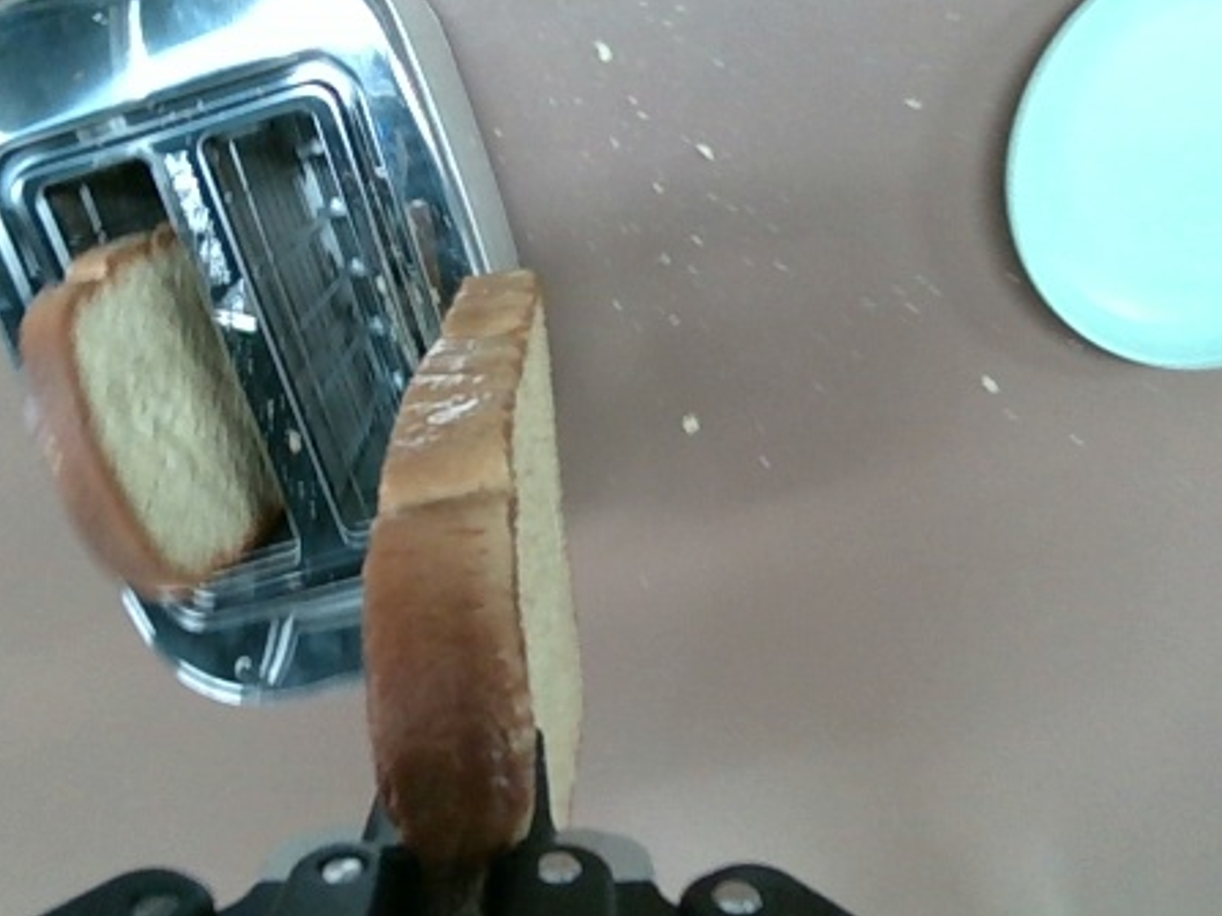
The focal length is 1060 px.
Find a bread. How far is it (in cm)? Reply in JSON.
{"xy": [140, 414], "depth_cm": 31.0}
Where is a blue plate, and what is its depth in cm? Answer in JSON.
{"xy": [1204, 154], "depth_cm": 49.1}
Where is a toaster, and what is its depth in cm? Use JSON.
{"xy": [239, 86], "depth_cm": 30.7}
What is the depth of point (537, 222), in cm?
50.2
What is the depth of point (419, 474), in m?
0.119
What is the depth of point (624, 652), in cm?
57.4
